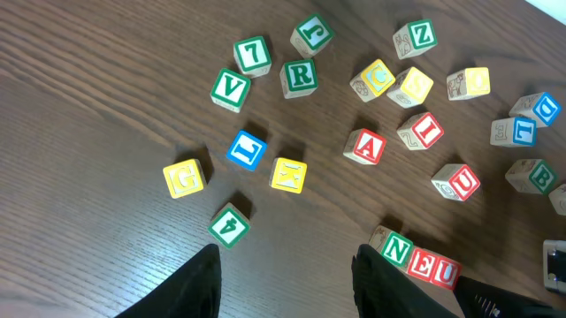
**Before the grasp: does the yellow cube at (183, 173) fit within a 10 millimeters grip aperture?**
no

**For a two-finger grasp, how wide is the yellow-topped cube at (372, 82)?**
Best guess: 39 millimeters.

**What's the depth of the yellow-topped cube at (372, 82) in this frame?**
Estimated at 295 millimeters.

**How wide is the red-lettered wooden cube at (364, 147), so I know how far to open the claw?**
Maybe 36 millimeters.

